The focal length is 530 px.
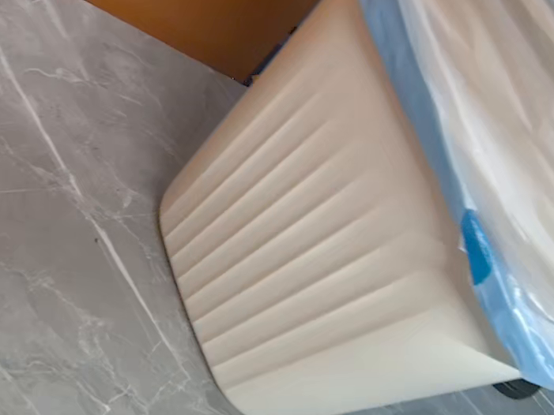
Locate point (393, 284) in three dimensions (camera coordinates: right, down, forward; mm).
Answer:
(52, 34, 285)

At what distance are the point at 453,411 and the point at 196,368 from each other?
0.294 meters

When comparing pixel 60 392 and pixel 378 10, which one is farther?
pixel 60 392

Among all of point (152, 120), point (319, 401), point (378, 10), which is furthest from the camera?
point (152, 120)

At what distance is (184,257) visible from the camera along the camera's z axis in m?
0.399

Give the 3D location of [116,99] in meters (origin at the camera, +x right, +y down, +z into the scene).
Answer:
(-0.146, -0.092, 0.462)

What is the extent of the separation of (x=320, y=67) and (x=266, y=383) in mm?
191

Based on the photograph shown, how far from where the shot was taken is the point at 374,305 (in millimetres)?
295

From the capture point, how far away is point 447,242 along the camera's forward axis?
262mm

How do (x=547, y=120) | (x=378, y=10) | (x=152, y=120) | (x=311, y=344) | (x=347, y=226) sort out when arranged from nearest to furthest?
(x=547, y=120)
(x=378, y=10)
(x=347, y=226)
(x=311, y=344)
(x=152, y=120)

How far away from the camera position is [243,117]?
349 millimetres

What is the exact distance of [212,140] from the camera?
0.382 metres

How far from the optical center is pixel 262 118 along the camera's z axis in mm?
333

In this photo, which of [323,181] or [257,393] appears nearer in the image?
[323,181]

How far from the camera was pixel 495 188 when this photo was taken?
232 millimetres

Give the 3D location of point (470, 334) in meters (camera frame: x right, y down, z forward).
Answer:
(0.079, 0.051, 0.268)

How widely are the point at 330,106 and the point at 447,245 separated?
8.6 centimetres

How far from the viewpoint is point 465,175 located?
0.238m

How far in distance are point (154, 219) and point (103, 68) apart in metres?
0.148

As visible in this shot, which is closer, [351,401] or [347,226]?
[347,226]

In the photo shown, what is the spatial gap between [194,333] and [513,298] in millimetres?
234

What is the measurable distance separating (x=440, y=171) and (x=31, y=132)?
292mm

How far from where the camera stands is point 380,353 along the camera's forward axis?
0.301 meters
